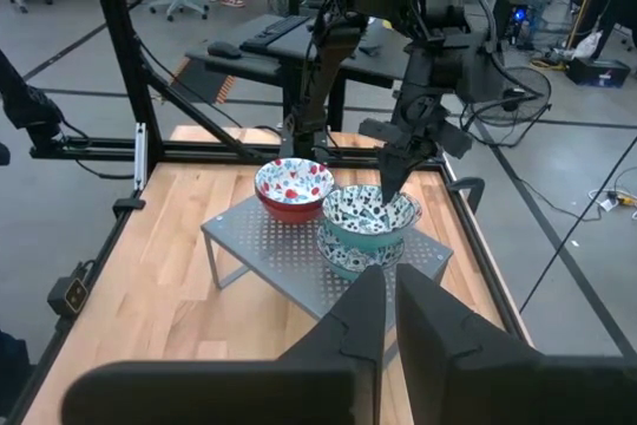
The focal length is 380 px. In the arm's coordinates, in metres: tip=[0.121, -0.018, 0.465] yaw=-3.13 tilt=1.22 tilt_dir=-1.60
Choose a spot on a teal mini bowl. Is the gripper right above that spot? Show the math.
Teal mini bowl: at (367, 223)
Spot straight below the gripper: below the picture
Offset right in the picture ~ 0.033 m
Offset up in the picture ~ 0.310 m
Picture right, in the arm's axes = (cos(yaw), sin(yaw)) = (cos(-3.13), sin(-3.13)) = (-1.000, -0.012)
Picture up, in the arm's axes = (-sin(yaw), cos(yaw)) = (0.012, -1.000)
Move = offset right * picture right + offset up * picture up = 0.033 * (-1.000, -0.012) + 0.310 * (0.012, -1.000) = (-0.029, -0.310) m
Goal = tip + move = (0.121, -0.018) + (-0.029, -0.310) = (0.092, -0.328) m
Length of the move = sqrt((-0.029)**2 + (-0.310)**2) = 0.311 m
Lined up (within 0.02 m)? 0.311 >= 0.02, so no
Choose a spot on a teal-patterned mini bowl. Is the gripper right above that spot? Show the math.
Teal-patterned mini bowl: at (349, 260)
Spot straight below the gripper: below the picture
Offset right in the picture ~ 0.011 m
Offset up in the picture ~ 0.253 m
Picture right, in the arm's axes = (cos(yaw), sin(yaw)) = (cos(-3.13), sin(-3.13)) = (-1.000, -0.012)
Picture up, in the arm's axes = (-sin(yaw), cos(yaw)) = (0.012, -1.000)
Move = offset right * picture right + offset up * picture up = 0.011 * (-1.000, -0.012) + 0.253 * (0.012, -1.000) = (-0.008, -0.253) m
Goal = tip + move = (0.121, -0.018) + (-0.008, -0.253) = (0.113, -0.271) m
Length of the move = sqrt((-0.008)**2 + (-0.253)**2) = 0.253 m
Lined up (within 0.02 m)? 0.253 >= 0.02, so no
